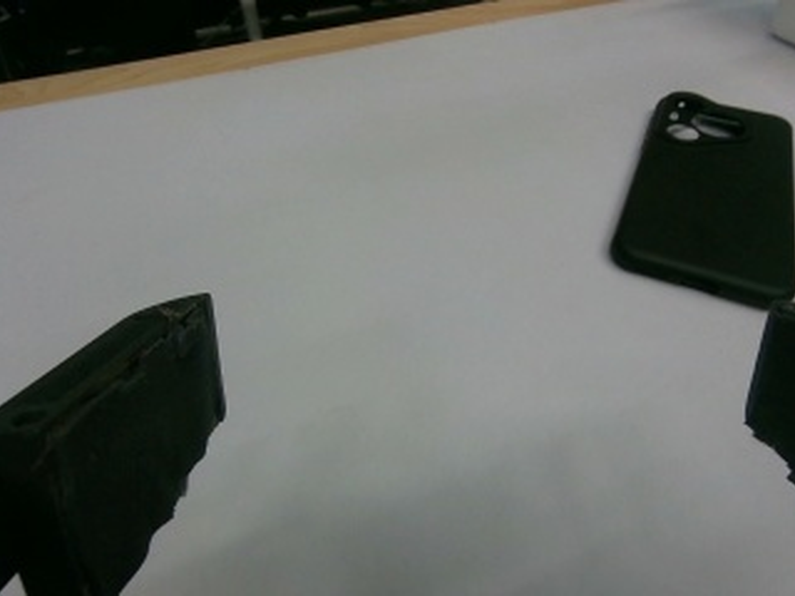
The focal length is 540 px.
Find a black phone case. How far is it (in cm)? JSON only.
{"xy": [704, 237], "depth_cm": 24.4}
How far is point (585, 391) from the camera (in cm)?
19.9
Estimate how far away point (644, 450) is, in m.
0.183
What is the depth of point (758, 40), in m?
0.417
